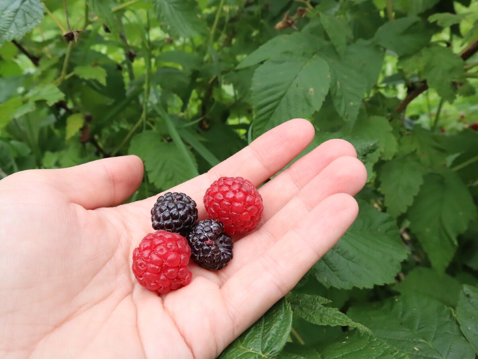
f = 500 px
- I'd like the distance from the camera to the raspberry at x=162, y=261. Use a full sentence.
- The raspberry at x=162, y=261 is at a depth of 16.3 cm.
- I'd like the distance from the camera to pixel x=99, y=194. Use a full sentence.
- Pixel x=99, y=194 is at a depth of 18.5 cm.
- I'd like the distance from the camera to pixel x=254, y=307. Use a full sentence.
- Pixel x=254, y=307 is at a depth of 15.1 cm.
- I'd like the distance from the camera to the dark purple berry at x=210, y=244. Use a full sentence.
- The dark purple berry at x=210, y=244 is at a depth of 17.1 cm.
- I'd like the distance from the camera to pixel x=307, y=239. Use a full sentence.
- Pixel x=307, y=239 is at a depth of 16.0 cm.
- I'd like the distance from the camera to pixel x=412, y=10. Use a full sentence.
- Pixel x=412, y=10 is at a depth of 21.6 cm.
